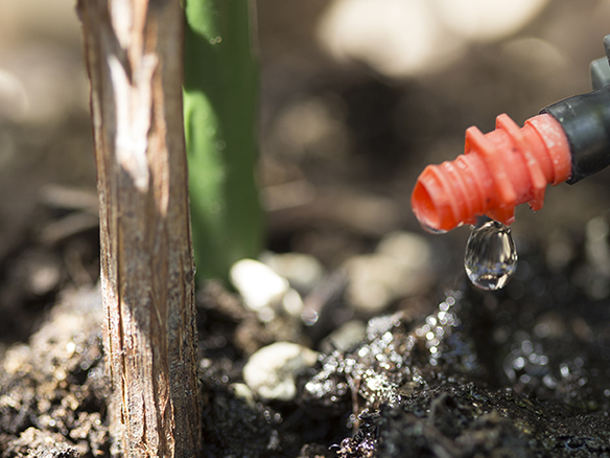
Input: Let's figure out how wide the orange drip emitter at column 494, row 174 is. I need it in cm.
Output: 0.8 centimetres
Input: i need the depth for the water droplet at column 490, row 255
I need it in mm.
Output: 102 millimetres
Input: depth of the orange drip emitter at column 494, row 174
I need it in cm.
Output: 9.2 centimetres
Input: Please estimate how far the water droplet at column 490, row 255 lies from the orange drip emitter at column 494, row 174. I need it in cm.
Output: 1.2 centimetres
